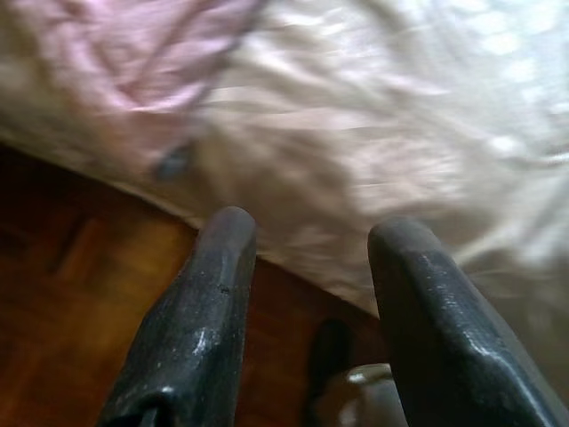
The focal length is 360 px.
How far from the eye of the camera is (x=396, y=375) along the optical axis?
8.0 cm

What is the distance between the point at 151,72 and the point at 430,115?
0.766 feet

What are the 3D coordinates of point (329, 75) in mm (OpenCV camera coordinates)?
(37, -121, 310)

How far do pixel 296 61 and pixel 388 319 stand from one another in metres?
0.28

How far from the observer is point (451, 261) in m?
0.07

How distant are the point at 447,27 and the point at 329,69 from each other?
0.384 ft

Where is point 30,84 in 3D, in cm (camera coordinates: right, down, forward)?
(-23.2, -11.8, 32.2)

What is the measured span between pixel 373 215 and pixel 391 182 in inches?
1.24

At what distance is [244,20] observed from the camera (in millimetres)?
314

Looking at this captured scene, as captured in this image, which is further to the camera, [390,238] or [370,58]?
[370,58]

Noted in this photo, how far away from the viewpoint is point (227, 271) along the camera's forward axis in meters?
0.07

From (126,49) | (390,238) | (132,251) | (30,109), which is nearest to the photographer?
(390,238)

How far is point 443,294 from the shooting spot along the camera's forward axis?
0.208 ft

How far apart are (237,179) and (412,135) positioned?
15.5 cm

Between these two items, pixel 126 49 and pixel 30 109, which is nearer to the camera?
pixel 126 49

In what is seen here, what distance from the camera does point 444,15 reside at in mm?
322

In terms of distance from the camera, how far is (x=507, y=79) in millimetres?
308

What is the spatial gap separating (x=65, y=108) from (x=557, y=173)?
42.7 cm

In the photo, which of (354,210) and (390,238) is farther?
(354,210)

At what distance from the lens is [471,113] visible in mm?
302

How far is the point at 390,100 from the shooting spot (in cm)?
30.6

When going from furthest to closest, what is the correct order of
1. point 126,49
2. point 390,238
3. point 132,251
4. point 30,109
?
point 132,251
point 30,109
point 126,49
point 390,238

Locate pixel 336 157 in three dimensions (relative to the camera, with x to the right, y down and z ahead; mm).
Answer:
(42, -48, 304)
